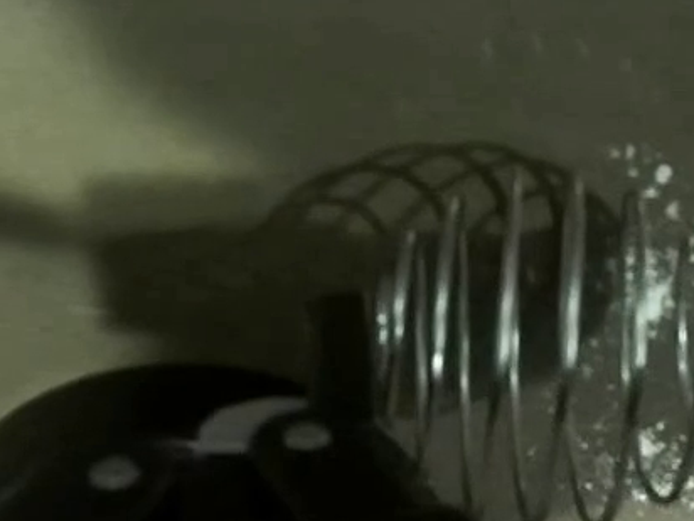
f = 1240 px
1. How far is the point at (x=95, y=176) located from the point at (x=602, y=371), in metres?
0.093
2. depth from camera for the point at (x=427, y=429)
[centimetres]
21.5
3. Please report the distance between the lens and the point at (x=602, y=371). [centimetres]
21.6
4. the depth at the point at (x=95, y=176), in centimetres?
19.2
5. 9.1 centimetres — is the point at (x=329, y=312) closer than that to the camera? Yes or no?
no
